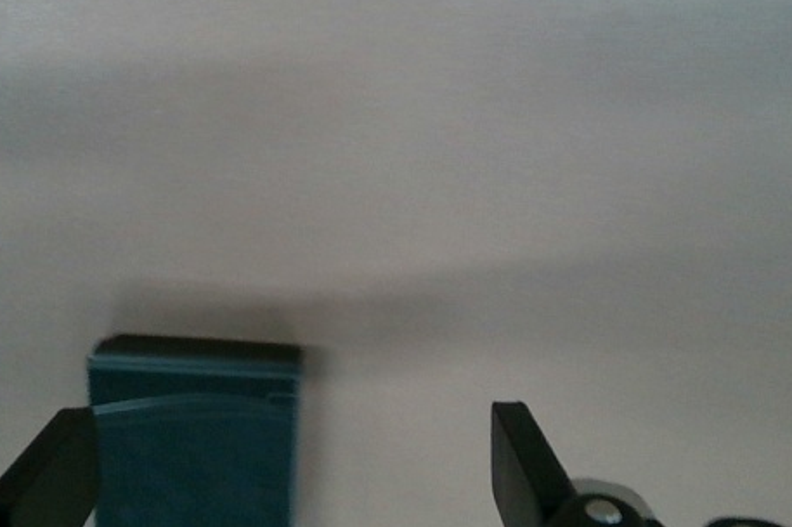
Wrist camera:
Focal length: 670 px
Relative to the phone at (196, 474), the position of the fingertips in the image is higher.
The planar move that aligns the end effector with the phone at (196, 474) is 3.7 centimeters left and 5.0 centimeters down.
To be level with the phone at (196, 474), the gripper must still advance 5.8 centimeters.
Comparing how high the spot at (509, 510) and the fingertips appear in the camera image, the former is lower.
